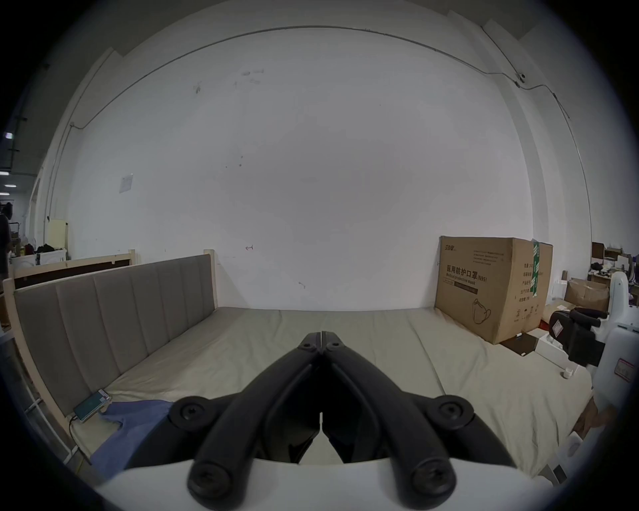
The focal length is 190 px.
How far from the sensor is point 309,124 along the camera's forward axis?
41.51 inches

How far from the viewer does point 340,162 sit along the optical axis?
1.080 metres

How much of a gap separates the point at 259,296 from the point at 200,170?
0.971 m

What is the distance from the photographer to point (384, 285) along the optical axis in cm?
114.4

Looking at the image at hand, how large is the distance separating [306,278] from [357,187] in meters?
0.636

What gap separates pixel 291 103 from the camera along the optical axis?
103.9 cm

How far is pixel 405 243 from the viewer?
112.5cm

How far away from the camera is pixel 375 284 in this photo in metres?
1.143

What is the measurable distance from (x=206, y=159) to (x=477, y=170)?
2049mm

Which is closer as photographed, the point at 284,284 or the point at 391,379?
the point at 391,379

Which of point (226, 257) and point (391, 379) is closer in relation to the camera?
point (391, 379)

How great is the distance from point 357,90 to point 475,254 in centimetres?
135.1

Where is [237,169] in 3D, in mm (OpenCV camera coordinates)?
(-535, -566, 1072)

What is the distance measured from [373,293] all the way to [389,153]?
3.019ft

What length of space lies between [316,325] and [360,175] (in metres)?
0.911

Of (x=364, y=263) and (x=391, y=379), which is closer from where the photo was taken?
(x=391, y=379)

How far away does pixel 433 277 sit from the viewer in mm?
1143

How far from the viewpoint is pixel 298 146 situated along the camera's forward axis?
1.067 metres

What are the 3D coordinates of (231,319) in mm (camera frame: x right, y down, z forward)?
(-491, 351, 951)

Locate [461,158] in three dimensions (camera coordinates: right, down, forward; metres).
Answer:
(1.082, -0.753, 1.057)

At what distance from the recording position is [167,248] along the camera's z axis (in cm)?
110.3
